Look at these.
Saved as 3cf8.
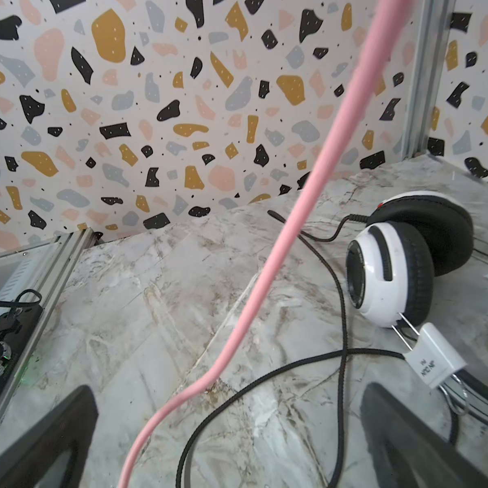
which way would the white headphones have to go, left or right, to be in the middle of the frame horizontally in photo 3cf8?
left

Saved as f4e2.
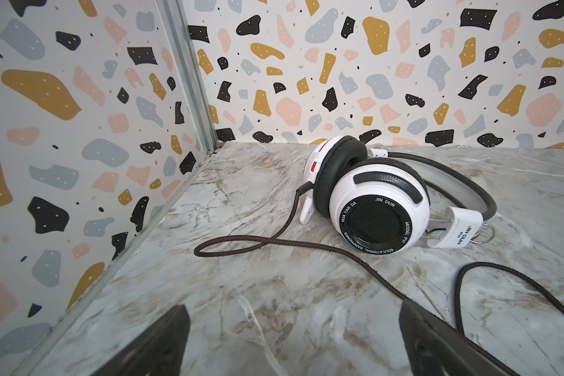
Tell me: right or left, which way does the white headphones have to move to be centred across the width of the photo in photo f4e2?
left

